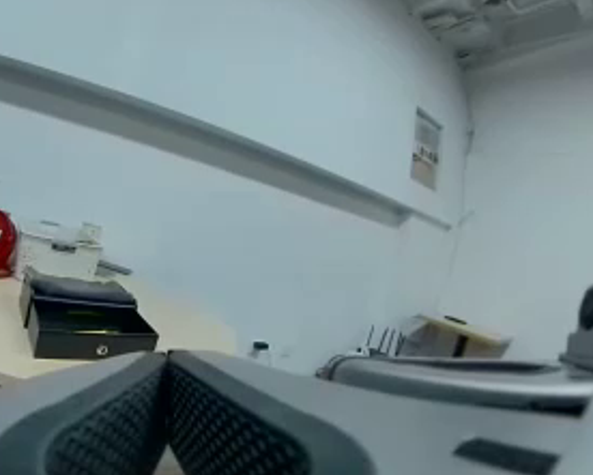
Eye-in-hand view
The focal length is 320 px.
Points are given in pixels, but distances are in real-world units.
The segment joining the spot at (162, 280) and the spot at (338, 342) has a length of 1.39 m.
The picture puts the spot at (396, 91) at a depth of 2.26 m.
The z-distance from the camera to the spot at (301, 256) is 1.99 m.
The spot at (162, 280) appears at a camera distance of 1.44 m.
The estimated depth of the spot at (432, 91) from the camera is 2.63 m.
The spot at (50, 87) appears at a camera distance of 0.96 m.
The spot at (310, 13) has a depth from the camera of 1.67 m.
